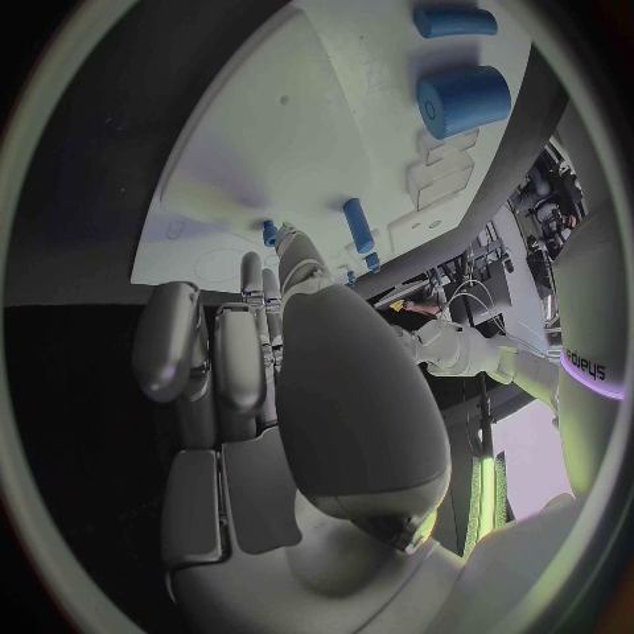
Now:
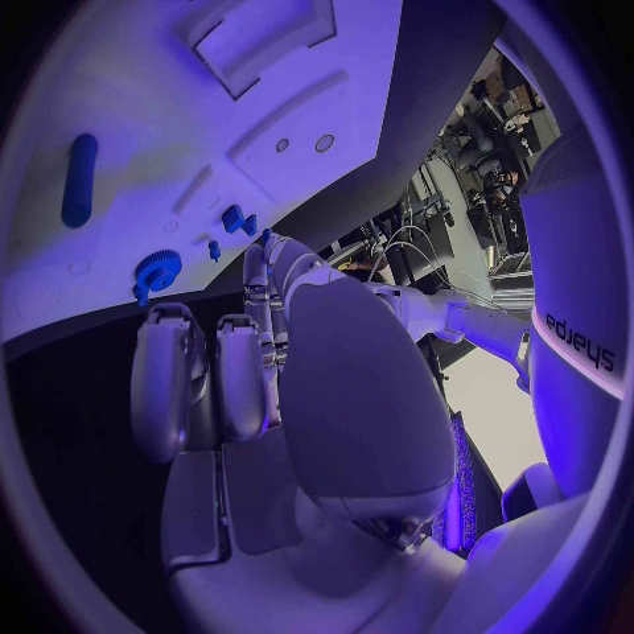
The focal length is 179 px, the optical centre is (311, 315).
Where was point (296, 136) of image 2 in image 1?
[424, 222]
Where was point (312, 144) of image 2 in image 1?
[429, 225]
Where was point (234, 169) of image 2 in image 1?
[387, 233]
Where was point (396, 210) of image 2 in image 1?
[461, 257]
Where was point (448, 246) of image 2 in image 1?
[506, 293]
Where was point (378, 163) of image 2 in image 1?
[457, 229]
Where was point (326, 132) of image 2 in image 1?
[439, 219]
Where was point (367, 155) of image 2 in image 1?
[453, 225]
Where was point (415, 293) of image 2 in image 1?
[475, 334]
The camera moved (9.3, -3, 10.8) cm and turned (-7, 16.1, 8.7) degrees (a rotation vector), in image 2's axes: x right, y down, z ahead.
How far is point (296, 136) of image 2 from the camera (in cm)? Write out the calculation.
Match in image 1: (424, 222)
Lens distortion: too large to triangulate
Estimated depth ≈ 12.8 cm
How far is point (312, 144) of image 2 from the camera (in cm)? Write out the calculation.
Match in image 1: (429, 225)
Lens distortion: too large to triangulate
Estimated depth ≈ 14.6 cm
